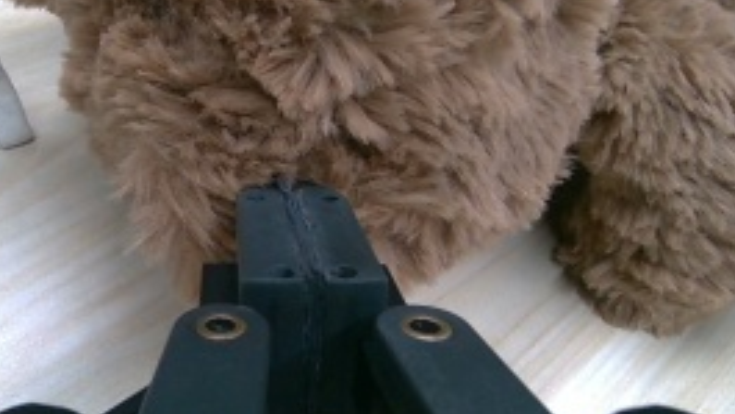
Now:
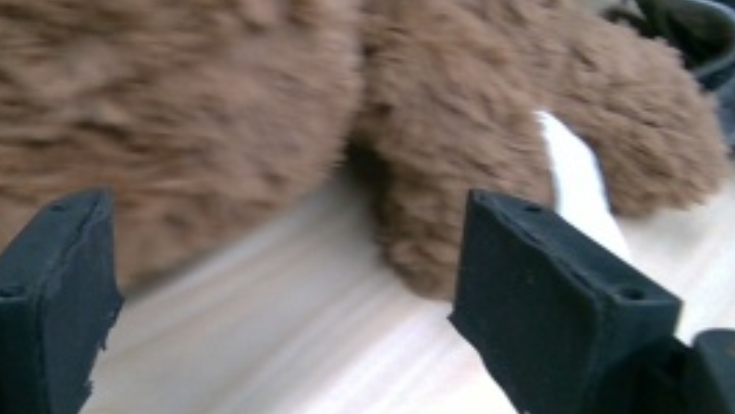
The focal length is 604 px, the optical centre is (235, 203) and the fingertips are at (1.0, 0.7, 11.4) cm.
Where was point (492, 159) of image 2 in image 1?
out of view
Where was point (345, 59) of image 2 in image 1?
[593, 61]
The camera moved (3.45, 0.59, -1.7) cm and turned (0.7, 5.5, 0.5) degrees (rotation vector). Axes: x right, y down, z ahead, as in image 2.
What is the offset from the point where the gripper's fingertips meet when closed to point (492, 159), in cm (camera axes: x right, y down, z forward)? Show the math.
Same point in image 1: out of view, so can't triangulate
Depth by eye: about 20.0 cm
Right of the camera = (x - centre x) * depth / focal length = (492 - 235) * 20.0 / 604 = 8.5 cm
Down from the camera = (y - centre y) * depth / focal length = (159 - 203) * 20.0 / 604 = -1.5 cm
From the fingertips = (right, down, depth) - fingertips = (8.5, -1.5, 20.0) - (1.0, 0.7, 11.4) = (7.5, -2.2, 8.6) cm
Would closing now pinch that exact spot? no
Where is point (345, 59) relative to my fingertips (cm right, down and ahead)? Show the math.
Same point in image 1: (593, 61)
Lens distortion: small
Without the rotation = (593, 61) rotated by (-0.7, -5.5, -0.5) degrees = (517, 73)
Parallax in x = 517 - 345 = 172 px
Pixels from centre = 517 - 235 = 282 px
Depth = (focal length * move right - pixels from centre * move ahead) / parallax = (604 * 3.45 - 282 * (-1.7)) / 172 = (2083.8 - (-479.4)) / 172 = 2563.2 / 172 = 14.9 cm
Right of the camera = (x - centre x) * depth / focal length = (345 - 235) * 14.9 / 604 = 2.7 cm
Down from the camera = (y - centre y) * depth / focal length = (59 - 203) * 14.9 / 604 = -3.6 cm
From the fingertips = (right, down, depth) - fingertips = (2.7, -3.6, 14.9) - (1.0, 0.7, 11.4) = (1.7, -4.3, 3.5) cm
Would closing now pinch that exact spot? no
